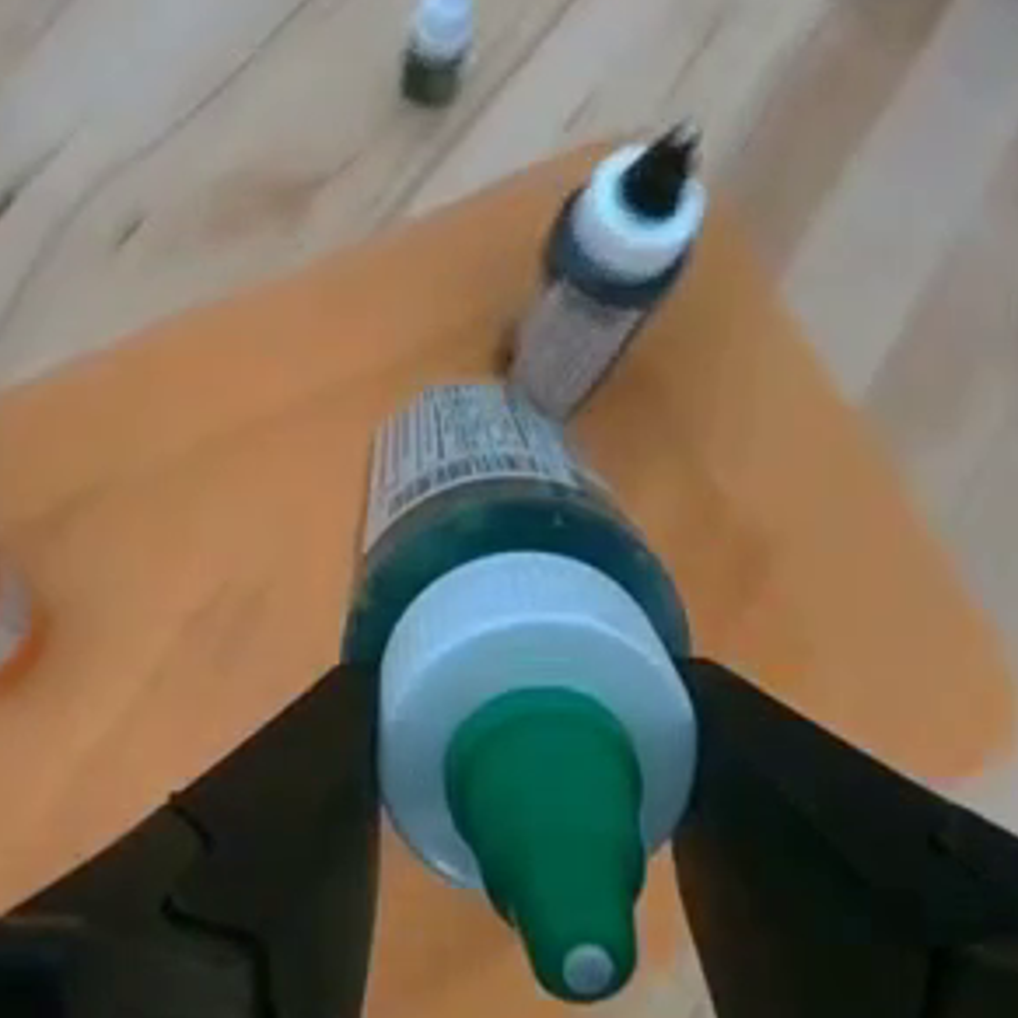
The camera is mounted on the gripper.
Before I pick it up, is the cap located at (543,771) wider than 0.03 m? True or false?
false
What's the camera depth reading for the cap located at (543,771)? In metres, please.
0.086 m
